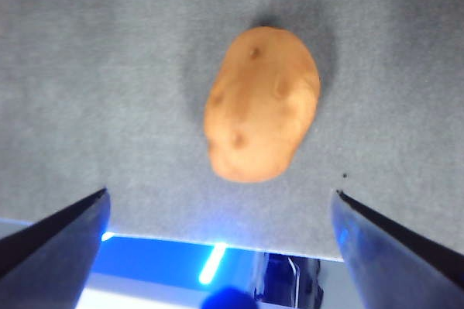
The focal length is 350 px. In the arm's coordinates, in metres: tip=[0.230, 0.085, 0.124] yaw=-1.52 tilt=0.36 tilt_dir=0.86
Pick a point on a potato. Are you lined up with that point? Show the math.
Potato: pixel (261, 104)
Spot straight below the gripper: (254, 163)
Offset right in the picture ≈ 0.004 m
Offset up in the picture ≈ 0.033 m
Picture right, in the arm's axes = (cos(yaw), sin(yaw)) = (cos(-1.52), sin(-1.52)) = (0.051, -0.999)
Picture up, in the arm's axes = (-sin(yaw), cos(yaw)) = (0.999, 0.051)
Move = offset right × picture right + offset up × picture up = 0.004 × (0.051, -0.999) + 0.033 × (0.999, 0.051) = (0.033, -0.002) m
Target = tip + move = (0.230, 0.085) + (0.033, -0.002) = (0.263, 0.083) m
Length of the move = √(0.033² + (-0.002)²) = 0.033 m
Lined up (within 0.02 m)? 0.033 ≥ 0.02, so no
